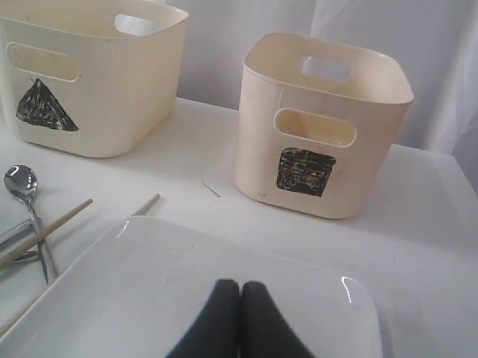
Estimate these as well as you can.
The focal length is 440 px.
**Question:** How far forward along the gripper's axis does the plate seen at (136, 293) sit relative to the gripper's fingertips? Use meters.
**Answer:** The axial distance from the jaws to the plate seen at (136, 293) is 0.196 m.

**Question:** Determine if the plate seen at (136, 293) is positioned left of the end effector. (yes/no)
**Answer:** Yes

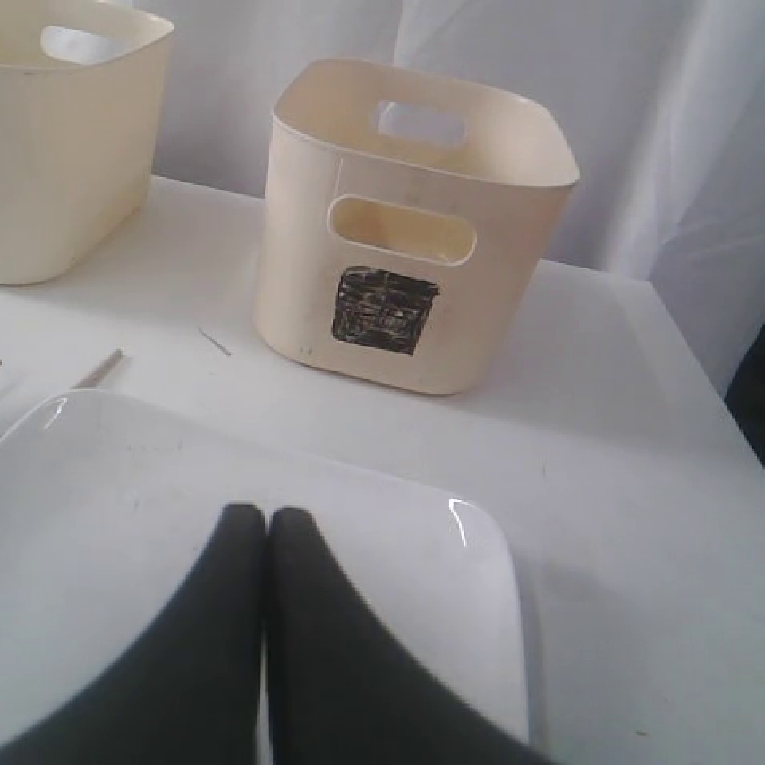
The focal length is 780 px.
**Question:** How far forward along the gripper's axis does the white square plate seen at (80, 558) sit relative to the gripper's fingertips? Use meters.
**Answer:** The axial distance from the jaws to the white square plate seen at (80, 558) is 0.179 m.

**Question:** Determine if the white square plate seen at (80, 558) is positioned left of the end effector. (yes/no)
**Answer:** Yes

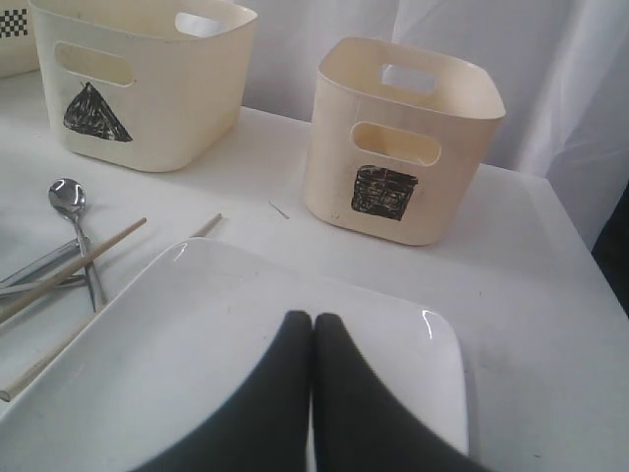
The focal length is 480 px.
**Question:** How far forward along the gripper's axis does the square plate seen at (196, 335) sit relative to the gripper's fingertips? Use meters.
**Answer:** The axial distance from the jaws to the square plate seen at (196, 335) is 0.186 m.

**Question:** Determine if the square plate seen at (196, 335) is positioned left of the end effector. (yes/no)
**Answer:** Yes

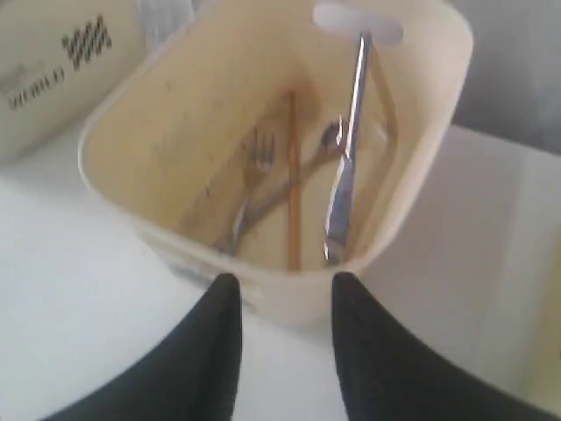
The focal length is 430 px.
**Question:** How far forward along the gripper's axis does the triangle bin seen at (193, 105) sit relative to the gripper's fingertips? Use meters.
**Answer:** The axial distance from the jaws to the triangle bin seen at (193, 105) is 0.216 m.

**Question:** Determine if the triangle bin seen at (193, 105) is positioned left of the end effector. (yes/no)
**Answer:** Yes

